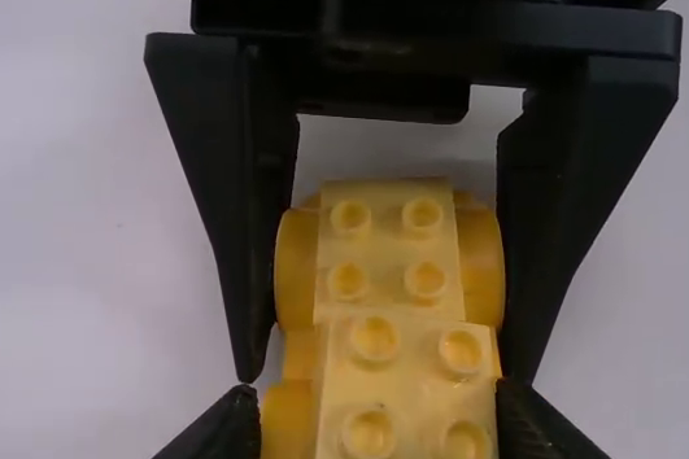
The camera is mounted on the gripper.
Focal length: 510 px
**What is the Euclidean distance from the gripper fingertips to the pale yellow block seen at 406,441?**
13 millimetres

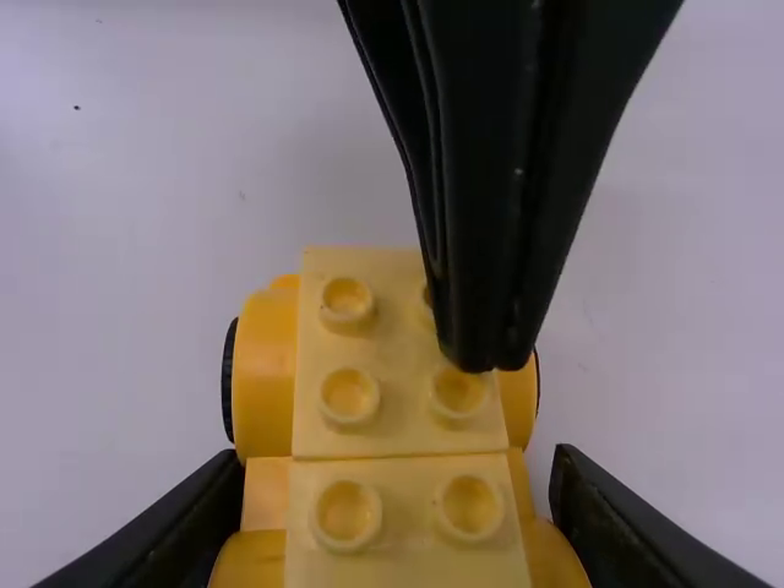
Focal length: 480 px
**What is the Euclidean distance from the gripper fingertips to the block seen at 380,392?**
34 millimetres

